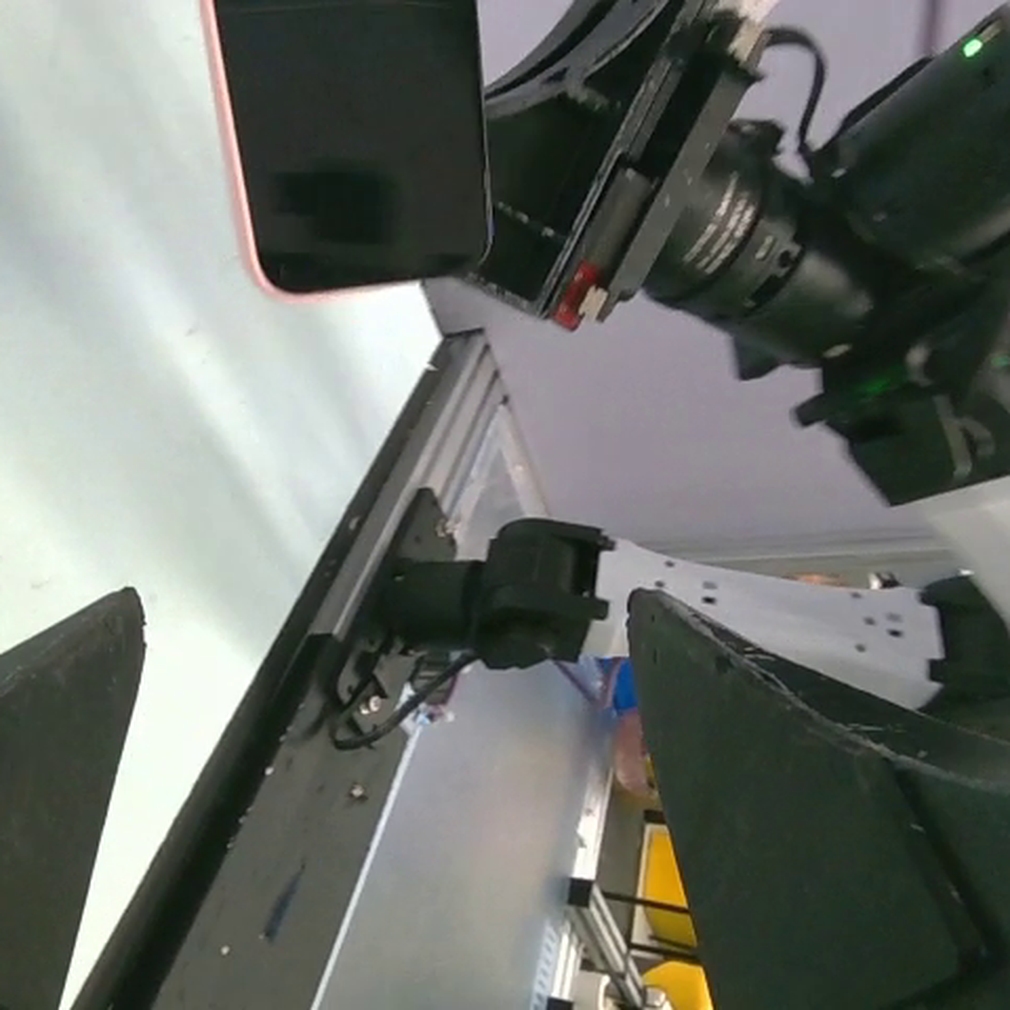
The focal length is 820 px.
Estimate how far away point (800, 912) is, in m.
0.085
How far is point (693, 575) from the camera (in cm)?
49.5
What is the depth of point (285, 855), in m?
0.462
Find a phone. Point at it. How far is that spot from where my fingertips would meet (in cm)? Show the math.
Where the fingertips would meet: at (382, 609), depth ≈ 14.9 cm
Phone: at (350, 99), depth ≈ 21.8 cm
Ahead = object depth - fingertip depth = 21.8 - 14.9 = 6.9 cm
Right of the fingertips ≈ -0.9 cm
Down from the fingertips ≈ -12.8 cm
Distance = √(ahead² + right² + down²) = √(6.9² + (-0.9)² + (-12.8)²) = 14.6 cm
